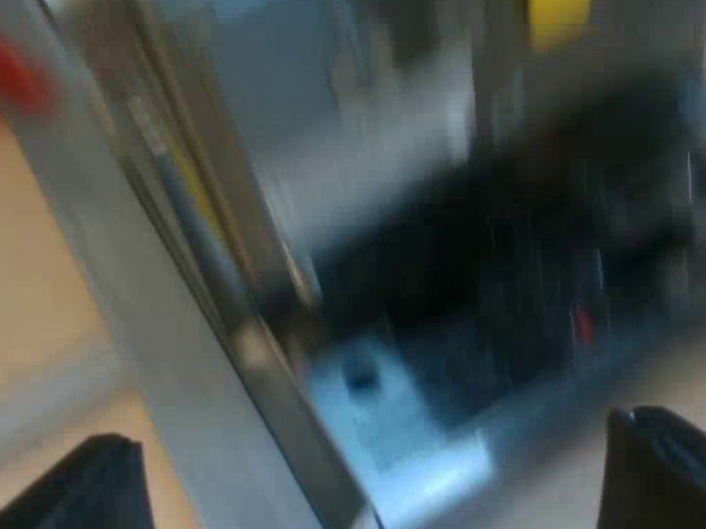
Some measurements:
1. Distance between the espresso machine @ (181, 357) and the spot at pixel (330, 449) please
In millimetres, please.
Roughly 101 millimetres in a straight line.
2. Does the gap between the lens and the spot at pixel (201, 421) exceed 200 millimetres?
Yes
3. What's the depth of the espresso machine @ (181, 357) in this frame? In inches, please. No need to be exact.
The espresso machine @ (181, 357) sits about 18 inches away.
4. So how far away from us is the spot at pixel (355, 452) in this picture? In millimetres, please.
404 millimetres or so.
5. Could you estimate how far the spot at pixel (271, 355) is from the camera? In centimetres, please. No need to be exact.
The depth is 45 centimetres.
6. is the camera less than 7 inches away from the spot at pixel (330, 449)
No
